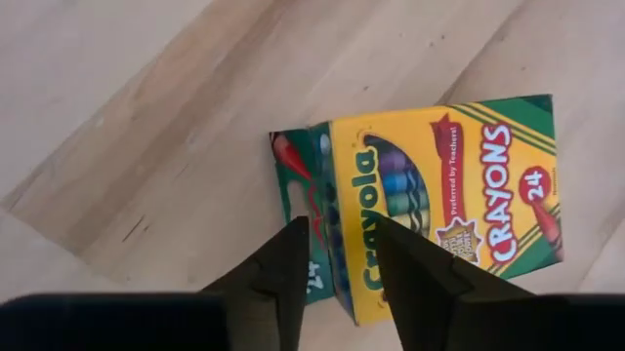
- How does the arm need to move the fingertips, in the gripper frame, to reach the crayon box @ column 441, row 167 (cm)? Round it.
- right: 3 cm, up: 2 cm, forward: 0 cm
